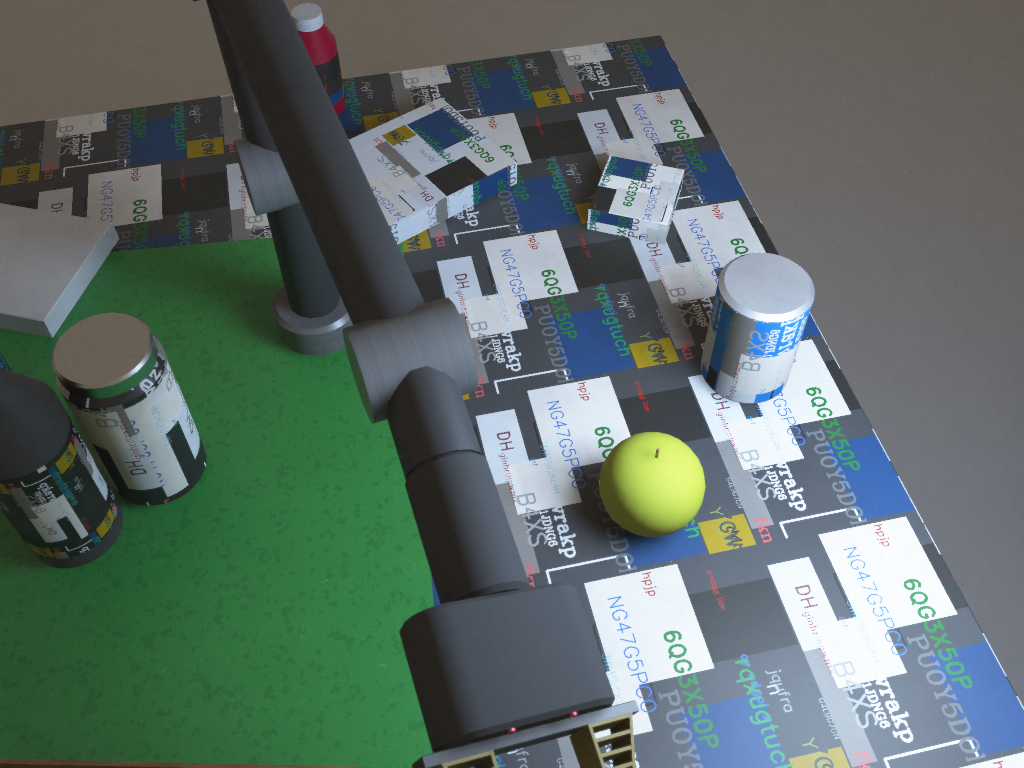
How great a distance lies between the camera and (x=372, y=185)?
1006 millimetres

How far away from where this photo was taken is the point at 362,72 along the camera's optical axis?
2.492 meters

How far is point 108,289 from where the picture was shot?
0.960 meters

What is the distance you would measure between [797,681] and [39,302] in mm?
699

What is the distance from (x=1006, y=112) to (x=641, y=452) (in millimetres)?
2034

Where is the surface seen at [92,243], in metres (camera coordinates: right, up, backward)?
(-0.386, 0.129, -0.964)

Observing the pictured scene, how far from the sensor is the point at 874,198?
220.8 centimetres

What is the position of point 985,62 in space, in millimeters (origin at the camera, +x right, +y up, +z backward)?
(1129, 767, -2501)

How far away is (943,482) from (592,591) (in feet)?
3.942

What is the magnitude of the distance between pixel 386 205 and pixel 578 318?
21.5 centimetres

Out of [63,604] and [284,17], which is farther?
[63,604]

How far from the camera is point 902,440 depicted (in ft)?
5.981

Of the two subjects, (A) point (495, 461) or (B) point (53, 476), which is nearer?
(B) point (53, 476)

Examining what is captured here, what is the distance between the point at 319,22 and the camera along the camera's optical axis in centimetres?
104.2

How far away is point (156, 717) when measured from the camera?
0.712 meters

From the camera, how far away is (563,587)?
0.531m

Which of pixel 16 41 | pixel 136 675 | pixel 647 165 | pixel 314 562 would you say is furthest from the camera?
pixel 16 41
